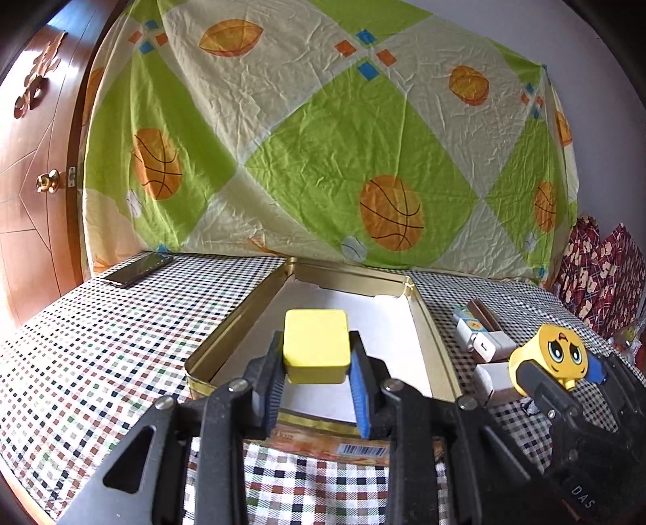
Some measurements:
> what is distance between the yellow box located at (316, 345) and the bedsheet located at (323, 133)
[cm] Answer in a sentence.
The distance of the yellow box located at (316, 345) from the bedsheet located at (323, 133) is about 43.2 centimetres.
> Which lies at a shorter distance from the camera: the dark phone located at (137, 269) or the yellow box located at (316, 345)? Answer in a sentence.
Measured from the camera, the closer of the dark phone located at (137, 269) and the yellow box located at (316, 345) is the yellow box.
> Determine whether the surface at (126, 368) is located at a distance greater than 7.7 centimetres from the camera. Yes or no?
yes
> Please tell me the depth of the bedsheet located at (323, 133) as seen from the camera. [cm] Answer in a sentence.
The z-distance from the camera to the bedsheet located at (323, 133) is 41.3 centimetres.
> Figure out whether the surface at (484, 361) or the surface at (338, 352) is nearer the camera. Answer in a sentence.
In the comparison between the surface at (338, 352) and the surface at (484, 361), the closer to the camera is the surface at (338, 352).
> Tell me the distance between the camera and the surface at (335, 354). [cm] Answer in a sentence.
The distance from the camera to the surface at (335, 354) is 10.0 centimetres.
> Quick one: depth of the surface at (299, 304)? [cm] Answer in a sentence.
The surface at (299, 304) lies at roughly 33.3 centimetres from the camera.
